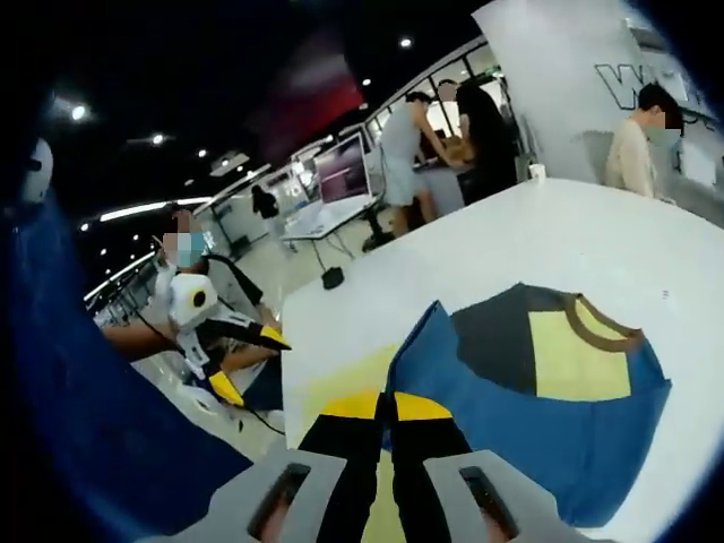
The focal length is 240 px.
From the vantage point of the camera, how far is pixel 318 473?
50mm

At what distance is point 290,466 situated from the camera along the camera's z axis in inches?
2.02

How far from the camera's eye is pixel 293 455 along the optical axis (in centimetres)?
5.5

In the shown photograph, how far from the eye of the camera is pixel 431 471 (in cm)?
5.5
